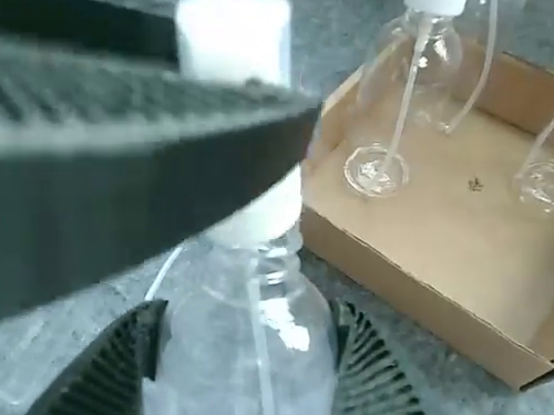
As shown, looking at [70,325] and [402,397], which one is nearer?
[402,397]

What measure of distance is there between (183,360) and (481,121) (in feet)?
0.867

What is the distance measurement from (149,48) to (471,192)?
224mm

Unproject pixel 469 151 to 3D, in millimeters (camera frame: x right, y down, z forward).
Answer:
(113, -33, 298)

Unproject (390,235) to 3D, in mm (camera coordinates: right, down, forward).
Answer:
(59, 15, 263)

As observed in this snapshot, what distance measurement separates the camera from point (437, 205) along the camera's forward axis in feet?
0.901

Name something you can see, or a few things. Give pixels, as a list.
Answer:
- clear bottle (240, 333)

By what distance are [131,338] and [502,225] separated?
224mm

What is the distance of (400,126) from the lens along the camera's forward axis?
0.755 feet

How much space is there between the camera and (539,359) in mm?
191

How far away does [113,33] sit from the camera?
0.101 metres

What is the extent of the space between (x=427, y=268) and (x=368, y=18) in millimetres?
210

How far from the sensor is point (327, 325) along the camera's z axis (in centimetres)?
11.5

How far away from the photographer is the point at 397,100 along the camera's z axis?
0.223m

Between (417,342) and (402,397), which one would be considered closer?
(402,397)

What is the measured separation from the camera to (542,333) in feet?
0.744

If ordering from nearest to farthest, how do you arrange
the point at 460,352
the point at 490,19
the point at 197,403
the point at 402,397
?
the point at 402,397 < the point at 197,403 < the point at 460,352 < the point at 490,19

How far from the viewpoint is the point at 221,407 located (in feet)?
0.369
